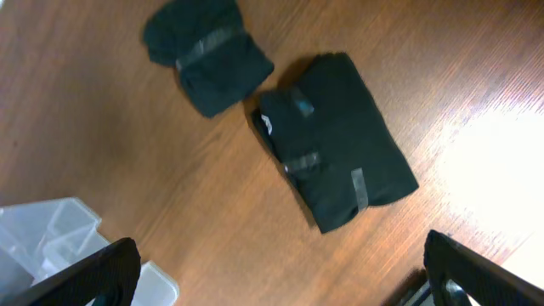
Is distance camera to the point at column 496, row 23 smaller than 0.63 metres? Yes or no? Yes
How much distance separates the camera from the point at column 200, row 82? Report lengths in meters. 0.351 metres
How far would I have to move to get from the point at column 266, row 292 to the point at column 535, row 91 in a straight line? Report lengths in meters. 0.413 metres
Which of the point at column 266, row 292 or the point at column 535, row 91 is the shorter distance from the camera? The point at column 535, row 91
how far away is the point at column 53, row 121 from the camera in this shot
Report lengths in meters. 0.437 metres
